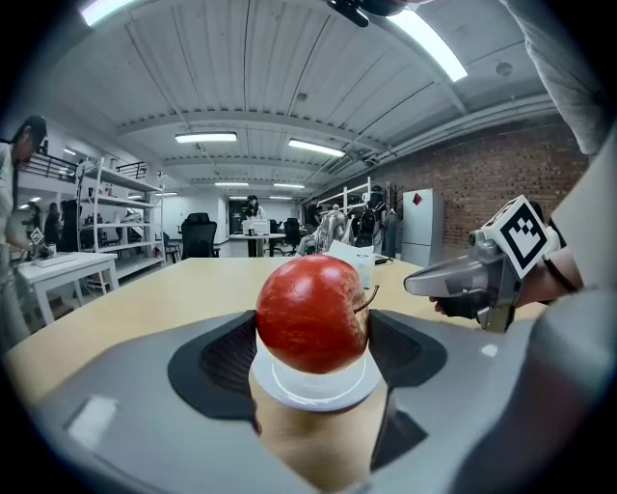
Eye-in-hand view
Which is closer to where the photo was taken from, the surface at x=393, y=300 or the surface at x=267, y=156? Reply in plain English. It's the surface at x=393, y=300.
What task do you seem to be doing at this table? Picking up or placing an apple at a plate
Give the depth of the apple at x=312, y=313 relative to the camera. In feet, please. Reply in plain English. Roughly 0.2 feet.
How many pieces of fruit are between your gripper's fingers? There is one piece of fruit between the fingers.
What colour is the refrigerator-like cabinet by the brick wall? White or light grey
what's the real distance the surface at x=314, y=172 to the apple at x=312, y=313
In feet, please. Reply in plain English. 15.6 feet or so.
